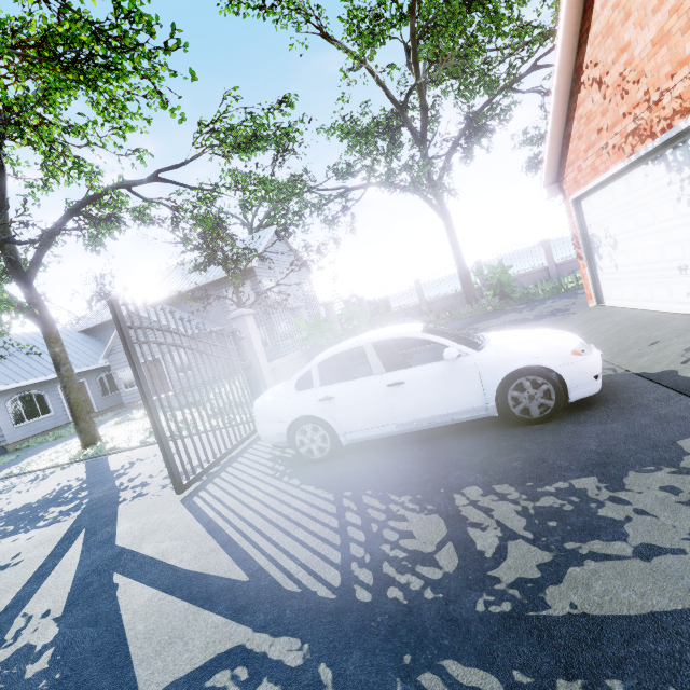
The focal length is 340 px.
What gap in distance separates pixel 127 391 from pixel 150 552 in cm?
2104

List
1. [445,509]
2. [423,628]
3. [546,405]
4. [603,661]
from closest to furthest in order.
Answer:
[603,661]
[423,628]
[445,509]
[546,405]

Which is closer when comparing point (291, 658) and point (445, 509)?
point (291, 658)

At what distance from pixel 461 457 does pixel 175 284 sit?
2440 centimetres

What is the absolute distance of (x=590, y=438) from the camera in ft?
10.9

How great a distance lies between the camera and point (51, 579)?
3775mm

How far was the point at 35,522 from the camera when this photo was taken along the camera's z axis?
5812 millimetres

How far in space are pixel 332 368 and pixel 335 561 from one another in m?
3.33

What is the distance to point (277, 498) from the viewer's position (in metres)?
4.04

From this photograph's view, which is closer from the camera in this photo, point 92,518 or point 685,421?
point 685,421

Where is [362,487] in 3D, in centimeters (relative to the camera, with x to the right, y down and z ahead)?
(19, 153, 370)

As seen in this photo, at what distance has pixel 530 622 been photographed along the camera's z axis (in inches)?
71.3

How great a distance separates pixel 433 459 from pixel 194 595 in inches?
101

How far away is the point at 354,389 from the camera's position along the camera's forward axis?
439cm

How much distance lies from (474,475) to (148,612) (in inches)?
118

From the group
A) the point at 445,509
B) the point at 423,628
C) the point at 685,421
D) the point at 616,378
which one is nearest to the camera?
the point at 423,628

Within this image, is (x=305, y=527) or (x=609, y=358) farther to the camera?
(x=609, y=358)

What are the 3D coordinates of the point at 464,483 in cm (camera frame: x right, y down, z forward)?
(111, 129, 322)

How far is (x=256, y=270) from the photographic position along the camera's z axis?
21469 millimetres

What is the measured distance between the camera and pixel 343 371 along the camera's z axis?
5.98 m

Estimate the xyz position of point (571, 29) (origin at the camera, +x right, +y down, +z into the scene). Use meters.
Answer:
(3.84, -5.33, 5.83)

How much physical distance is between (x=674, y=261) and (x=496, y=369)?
155 inches

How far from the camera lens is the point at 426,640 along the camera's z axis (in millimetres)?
1880
